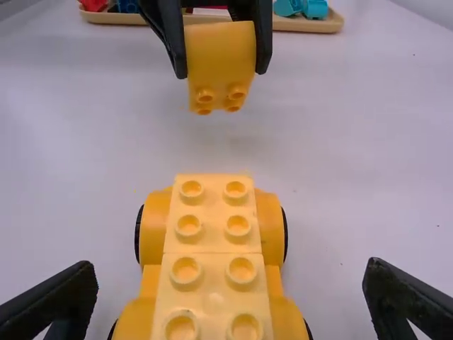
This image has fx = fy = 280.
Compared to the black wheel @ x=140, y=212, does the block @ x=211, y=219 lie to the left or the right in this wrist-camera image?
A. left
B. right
B.
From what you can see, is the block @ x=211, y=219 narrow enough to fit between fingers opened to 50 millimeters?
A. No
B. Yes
B.
